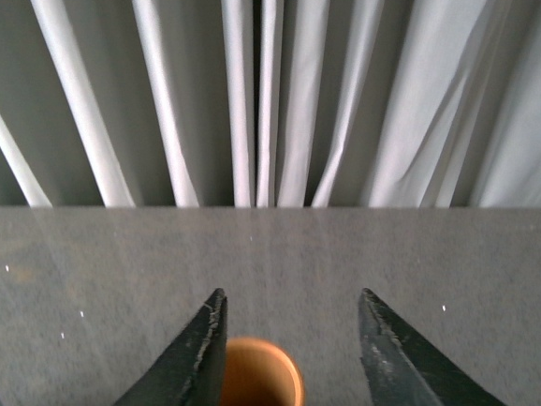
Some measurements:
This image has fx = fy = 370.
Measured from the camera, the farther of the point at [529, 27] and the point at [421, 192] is the point at [421, 192].
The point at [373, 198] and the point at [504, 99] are 9.1 inches apart.
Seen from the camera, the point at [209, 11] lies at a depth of 19.5 inches.
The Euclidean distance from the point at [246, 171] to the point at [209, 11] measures 9.0 inches.
